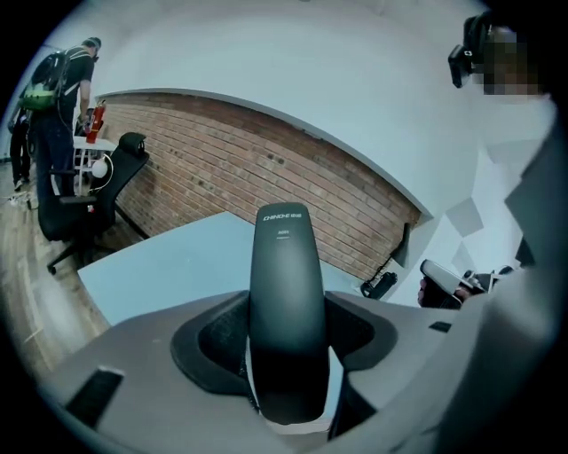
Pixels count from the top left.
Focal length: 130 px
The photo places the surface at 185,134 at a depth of 74.2 cm.
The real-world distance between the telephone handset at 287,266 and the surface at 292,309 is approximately 2.7 cm.
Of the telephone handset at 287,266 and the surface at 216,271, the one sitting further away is the surface at 216,271.
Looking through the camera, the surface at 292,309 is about 7.1 cm away.
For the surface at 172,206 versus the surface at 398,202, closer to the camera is the surface at 398,202.
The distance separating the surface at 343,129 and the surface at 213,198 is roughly 88.7 cm.
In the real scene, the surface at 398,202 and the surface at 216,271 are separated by 110.1 cm, point to point.
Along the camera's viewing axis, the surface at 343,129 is 56.9 cm out.
